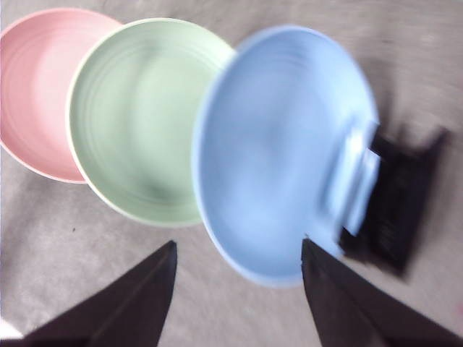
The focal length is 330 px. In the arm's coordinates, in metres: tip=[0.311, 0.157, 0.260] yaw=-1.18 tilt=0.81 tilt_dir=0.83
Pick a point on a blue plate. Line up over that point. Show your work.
Blue plate: at (285, 165)
Spot straight below the gripper: (330, 276)
Offset right in the picture ≈ -0.018 m
Offset up in the picture ≈ 0.088 m
Picture right, in the arm's axes = (cos(yaw), sin(yaw)) = (cos(-1.18), sin(-1.18)) = (0.381, -0.925)
Picture up, in the arm's axes = (-sin(yaw), cos(yaw)) = (0.925, 0.381)
Move = offset right × picture right + offset up × picture up = -0.018 × (0.381, -0.925) + 0.088 × (0.925, 0.381) = (0.075, 0.050) m
Target = tip + move = (0.311, 0.157) + (0.075, 0.050) = (0.386, 0.207) m
Length of the move = √(0.075² + 0.050²) = 0.090 m
Lined up already (within 0.02 m)? 0.090 ≥ 0.02, so no
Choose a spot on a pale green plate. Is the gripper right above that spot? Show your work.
Pale green plate: at (137, 90)
Spot straight below the gripper: (330, 276)
Offset right in the picture ≈ -0.150 m
Offset up in the picture ≈ 0.168 m
Picture right, in the arm's axes = (cos(yaw), sin(yaw)) = (cos(-1.18), sin(-1.18)) = (0.381, -0.925)
Picture up, in the arm's axes = (-sin(yaw), cos(yaw)) = (0.925, 0.381)
Move = offset right × picture right + offset up × picture up = -0.150 × (0.381, -0.925) + 0.168 × (0.925, 0.381) = (0.098, 0.203) m
Target = tip + move = (0.311, 0.157) + (0.098, 0.203) = (0.409, 0.360) m
Length of the move = √(0.098² + 0.203²) = 0.225 m
Lined up (within 0.02 m)? 0.225 ≥ 0.02, so no
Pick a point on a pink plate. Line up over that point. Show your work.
Pink plate: at (44, 46)
Spot straight below the gripper: (330, 276)
Offset right in the picture ≈ -0.273 m
Offset up in the picture ≈ 0.243 m
Picture right, in the arm's axes = (cos(yaw), sin(yaw)) = (cos(-1.18), sin(-1.18)) = (0.381, -0.925)
Picture up, in the arm's axes = (-sin(yaw), cos(yaw)) = (0.925, 0.381)
Move = offset right × picture right + offset up × picture up = -0.273 × (0.381, -0.925) + 0.243 × (0.925, 0.381) = (0.121, 0.345) m
Target = tip + move = (0.311, 0.157) + (0.121, 0.345) = (0.432, 0.502) m
Length of the move = √(0.121² + 0.345²) = 0.366 m
Lined up already (within 0.02 m)? 0.366 ≥ 0.02, so no
